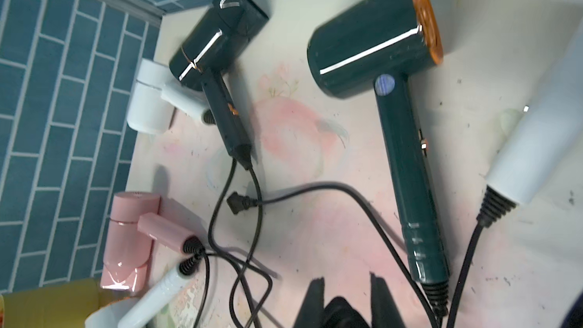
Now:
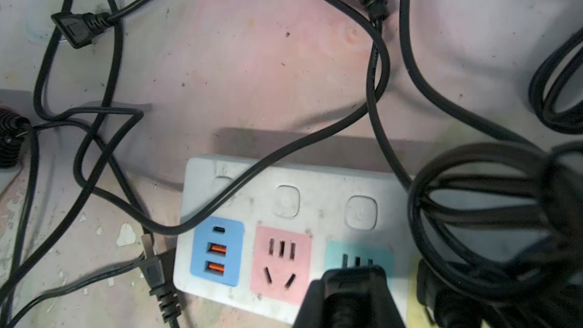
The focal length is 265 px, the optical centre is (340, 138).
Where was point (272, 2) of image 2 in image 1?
[361, 242]
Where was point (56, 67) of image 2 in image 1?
[221, 212]
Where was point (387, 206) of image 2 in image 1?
out of view
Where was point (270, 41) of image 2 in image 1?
[358, 271]
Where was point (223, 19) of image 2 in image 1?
[327, 236]
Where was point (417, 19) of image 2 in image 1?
[466, 314]
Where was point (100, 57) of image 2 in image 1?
[248, 220]
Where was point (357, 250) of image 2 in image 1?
out of view
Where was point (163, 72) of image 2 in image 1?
[285, 254]
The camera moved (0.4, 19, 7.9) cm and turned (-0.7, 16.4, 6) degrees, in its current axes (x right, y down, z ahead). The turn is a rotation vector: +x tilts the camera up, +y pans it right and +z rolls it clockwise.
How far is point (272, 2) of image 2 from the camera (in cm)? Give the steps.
Same point in image 1: (361, 242)
Lens distortion: small, but non-square pixels can throw off triangulation
Depth ~ 19.2 cm
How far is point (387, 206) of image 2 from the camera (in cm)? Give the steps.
Same point in image 1: out of view, so can't triangulate
Depth ~ 12.9 cm
